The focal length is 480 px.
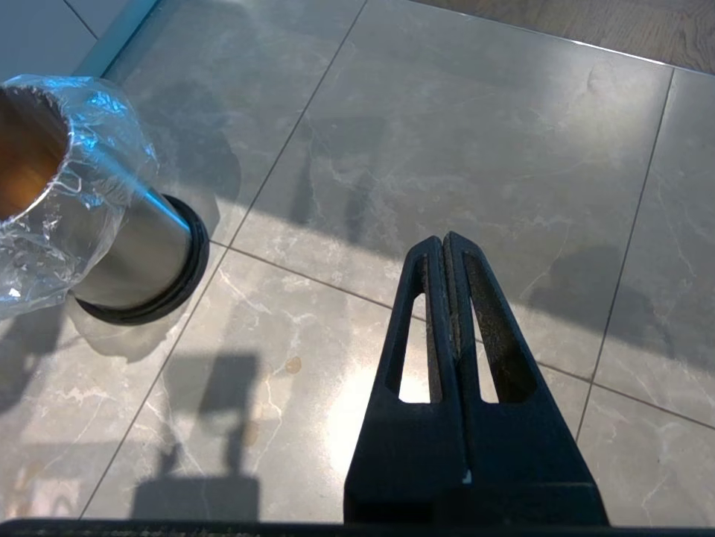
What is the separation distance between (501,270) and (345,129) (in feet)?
1.221

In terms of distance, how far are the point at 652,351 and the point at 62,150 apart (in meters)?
0.850

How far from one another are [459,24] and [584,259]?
518 millimetres

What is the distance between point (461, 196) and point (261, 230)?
33.4cm

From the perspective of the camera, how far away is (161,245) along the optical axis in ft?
2.347

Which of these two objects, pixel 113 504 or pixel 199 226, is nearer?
pixel 113 504

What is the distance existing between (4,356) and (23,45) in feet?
1.574

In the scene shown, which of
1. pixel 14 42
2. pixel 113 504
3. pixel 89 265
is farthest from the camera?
pixel 14 42

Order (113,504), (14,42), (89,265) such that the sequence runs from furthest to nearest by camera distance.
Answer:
(14,42), (113,504), (89,265)

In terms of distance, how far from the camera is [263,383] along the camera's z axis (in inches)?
28.29

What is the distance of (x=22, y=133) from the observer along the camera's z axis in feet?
2.101

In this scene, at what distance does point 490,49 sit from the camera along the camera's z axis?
867 millimetres

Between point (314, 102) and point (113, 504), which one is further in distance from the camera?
point (314, 102)

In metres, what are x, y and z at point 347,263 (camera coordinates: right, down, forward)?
(-0.013, -0.007, 0.764)

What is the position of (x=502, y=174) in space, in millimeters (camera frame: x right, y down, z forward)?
(242, -155, 773)

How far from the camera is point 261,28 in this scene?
0.960 meters

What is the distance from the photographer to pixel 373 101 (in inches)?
33.98

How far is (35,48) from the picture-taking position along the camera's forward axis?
0.785m

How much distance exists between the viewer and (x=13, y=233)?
1.725 ft

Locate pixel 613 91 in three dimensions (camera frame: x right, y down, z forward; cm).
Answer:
(45.1, -31.2, 79.4)

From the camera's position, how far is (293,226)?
801 mm

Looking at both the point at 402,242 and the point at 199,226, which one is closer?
the point at 402,242

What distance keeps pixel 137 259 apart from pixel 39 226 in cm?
15.9
